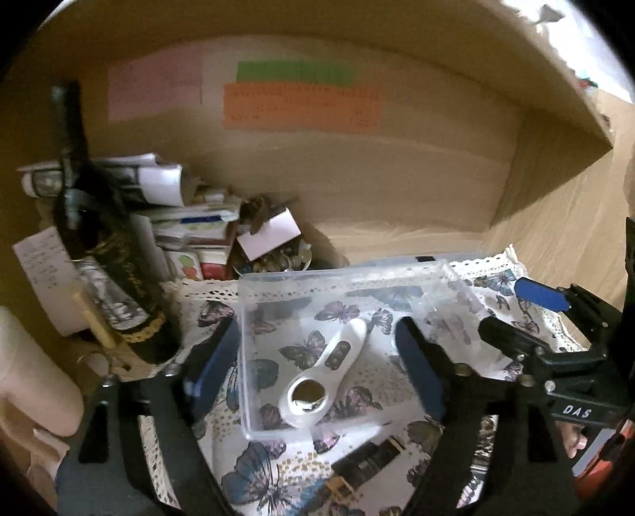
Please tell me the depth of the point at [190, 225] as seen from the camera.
216 millimetres
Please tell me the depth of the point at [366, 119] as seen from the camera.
288 millimetres
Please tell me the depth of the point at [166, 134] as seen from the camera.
244 millimetres
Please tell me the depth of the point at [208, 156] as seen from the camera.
279 millimetres
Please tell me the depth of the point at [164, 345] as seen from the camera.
212 millimetres
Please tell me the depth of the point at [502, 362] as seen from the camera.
240 millimetres
